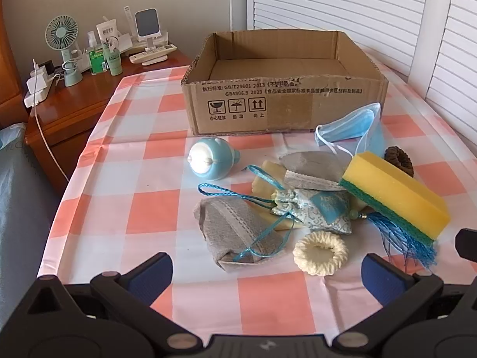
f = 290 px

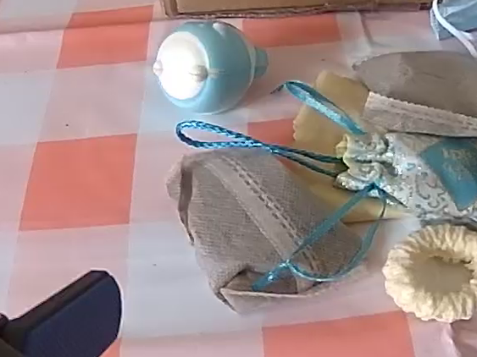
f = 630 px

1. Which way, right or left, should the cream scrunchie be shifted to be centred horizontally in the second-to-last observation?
Left.
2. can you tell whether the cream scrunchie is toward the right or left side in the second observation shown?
Right.
